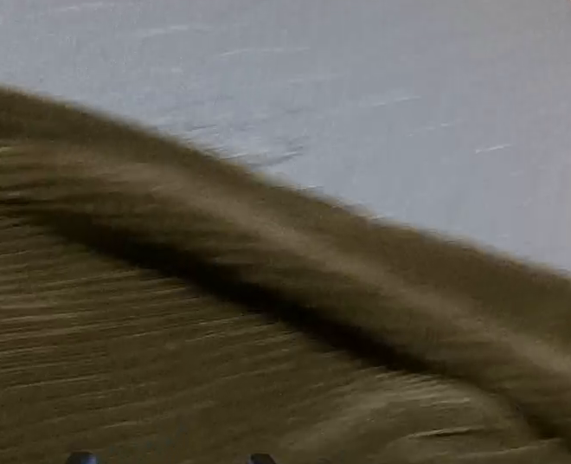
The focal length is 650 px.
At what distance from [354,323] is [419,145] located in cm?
23.6

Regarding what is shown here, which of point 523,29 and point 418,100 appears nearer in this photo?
point 418,100

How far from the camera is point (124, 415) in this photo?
206 millimetres

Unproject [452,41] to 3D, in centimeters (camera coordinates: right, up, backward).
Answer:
(18.1, 20.2, -64.8)

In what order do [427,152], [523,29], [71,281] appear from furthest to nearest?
[523,29] > [427,152] > [71,281]

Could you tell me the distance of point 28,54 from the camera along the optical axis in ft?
1.106

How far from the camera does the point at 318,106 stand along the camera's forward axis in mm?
432

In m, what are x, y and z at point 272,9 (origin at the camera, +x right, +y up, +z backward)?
(-0.006, 0.182, -0.504)

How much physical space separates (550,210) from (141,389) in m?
0.405

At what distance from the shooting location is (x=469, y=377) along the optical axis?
0.867 ft

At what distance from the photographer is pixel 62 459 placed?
0.612 feet

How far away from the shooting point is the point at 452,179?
1.490 feet

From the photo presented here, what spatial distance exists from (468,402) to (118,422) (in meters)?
0.146

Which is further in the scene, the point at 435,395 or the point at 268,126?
the point at 268,126

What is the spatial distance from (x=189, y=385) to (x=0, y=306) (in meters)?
0.074

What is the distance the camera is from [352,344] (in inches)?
10.31

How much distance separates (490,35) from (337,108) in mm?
395

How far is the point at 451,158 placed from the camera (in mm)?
474

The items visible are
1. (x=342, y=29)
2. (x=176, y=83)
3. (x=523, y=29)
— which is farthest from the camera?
(x=523, y=29)

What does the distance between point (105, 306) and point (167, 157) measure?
0.249 ft

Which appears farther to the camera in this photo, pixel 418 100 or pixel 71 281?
pixel 418 100

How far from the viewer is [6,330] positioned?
20.7 centimetres

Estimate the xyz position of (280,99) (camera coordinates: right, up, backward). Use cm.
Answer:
(-0.2, 8.6, -41.6)
